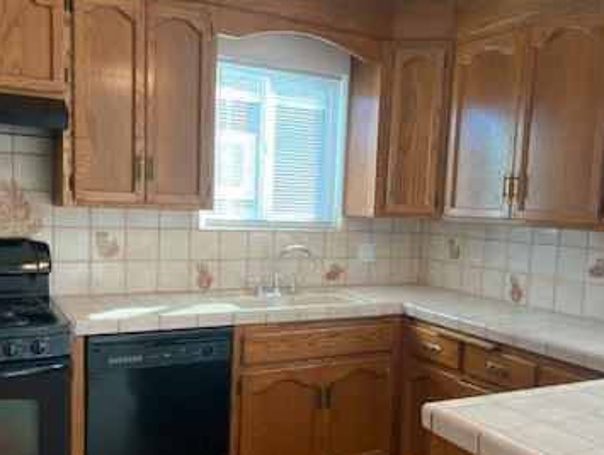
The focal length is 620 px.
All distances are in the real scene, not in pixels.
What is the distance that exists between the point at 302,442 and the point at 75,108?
1.72 m

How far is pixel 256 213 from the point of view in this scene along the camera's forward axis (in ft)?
10.7

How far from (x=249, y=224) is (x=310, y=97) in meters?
0.75

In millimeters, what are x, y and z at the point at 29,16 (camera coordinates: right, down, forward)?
(-1033, -799, 2450)

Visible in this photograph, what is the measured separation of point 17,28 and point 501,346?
2237 millimetres

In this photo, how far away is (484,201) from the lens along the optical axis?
2904mm

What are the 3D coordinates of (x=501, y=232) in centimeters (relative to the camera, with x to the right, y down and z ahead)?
(103, 3, 320)

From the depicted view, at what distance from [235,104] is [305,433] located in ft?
5.33

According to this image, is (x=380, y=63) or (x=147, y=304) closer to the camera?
(x=147, y=304)

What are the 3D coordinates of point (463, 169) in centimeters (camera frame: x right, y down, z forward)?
(79, -28, 303)

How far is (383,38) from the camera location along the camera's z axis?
3.19 meters

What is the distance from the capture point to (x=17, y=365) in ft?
7.09

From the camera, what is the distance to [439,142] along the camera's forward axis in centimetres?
314

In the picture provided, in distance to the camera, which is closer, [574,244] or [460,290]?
[574,244]

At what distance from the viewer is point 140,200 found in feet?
8.73

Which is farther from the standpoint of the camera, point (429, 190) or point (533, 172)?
point (429, 190)

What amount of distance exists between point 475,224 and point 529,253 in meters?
0.38

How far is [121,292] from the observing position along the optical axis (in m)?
2.91

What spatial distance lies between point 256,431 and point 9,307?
112 centimetres

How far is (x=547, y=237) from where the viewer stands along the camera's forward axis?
2.95 m

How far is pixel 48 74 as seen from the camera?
2.48 metres
